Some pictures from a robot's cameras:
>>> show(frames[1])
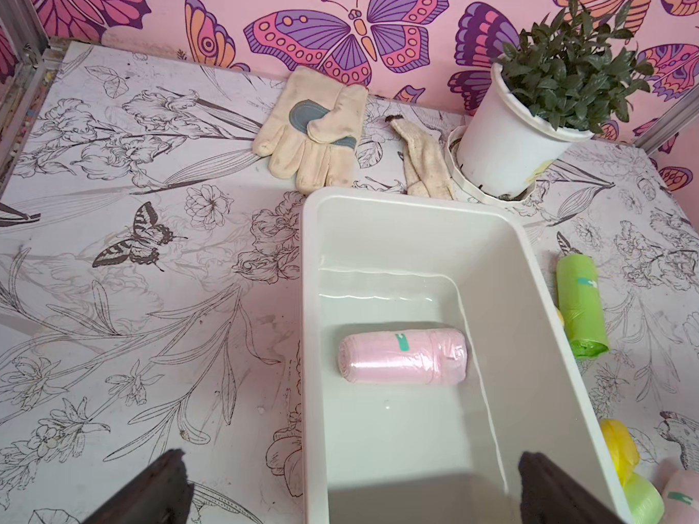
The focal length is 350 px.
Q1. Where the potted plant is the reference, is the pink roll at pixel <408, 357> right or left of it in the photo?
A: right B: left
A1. B

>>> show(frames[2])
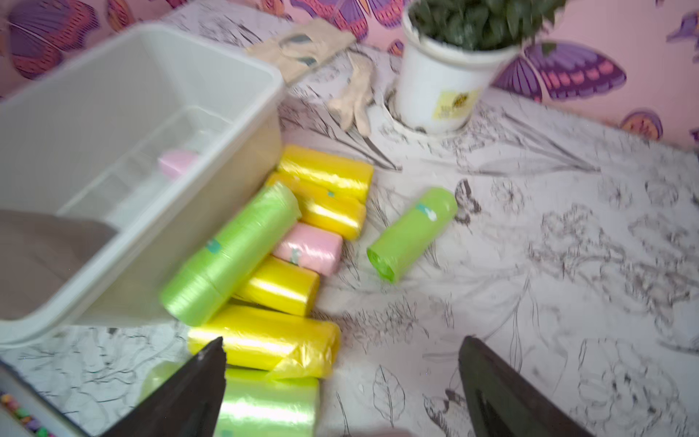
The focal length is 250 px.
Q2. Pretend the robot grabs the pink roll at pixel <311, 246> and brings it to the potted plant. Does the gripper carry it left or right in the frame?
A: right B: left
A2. A

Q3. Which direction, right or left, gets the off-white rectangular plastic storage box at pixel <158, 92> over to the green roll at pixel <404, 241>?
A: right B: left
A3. A

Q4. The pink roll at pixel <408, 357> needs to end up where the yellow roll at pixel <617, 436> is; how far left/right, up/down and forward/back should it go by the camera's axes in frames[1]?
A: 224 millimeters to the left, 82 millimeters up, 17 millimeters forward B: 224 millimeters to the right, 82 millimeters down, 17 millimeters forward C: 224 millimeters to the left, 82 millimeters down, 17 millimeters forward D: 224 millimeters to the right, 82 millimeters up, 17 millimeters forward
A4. B

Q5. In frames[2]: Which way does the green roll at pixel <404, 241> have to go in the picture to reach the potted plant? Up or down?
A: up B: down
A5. A

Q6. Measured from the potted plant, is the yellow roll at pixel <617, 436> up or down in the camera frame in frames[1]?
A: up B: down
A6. B

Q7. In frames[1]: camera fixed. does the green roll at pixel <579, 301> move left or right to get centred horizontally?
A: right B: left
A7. B

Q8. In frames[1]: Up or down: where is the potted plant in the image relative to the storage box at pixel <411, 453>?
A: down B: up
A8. B

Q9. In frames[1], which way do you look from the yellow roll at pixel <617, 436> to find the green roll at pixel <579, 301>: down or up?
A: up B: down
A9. A

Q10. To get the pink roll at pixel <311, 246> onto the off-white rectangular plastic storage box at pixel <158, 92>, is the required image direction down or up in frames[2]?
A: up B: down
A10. A

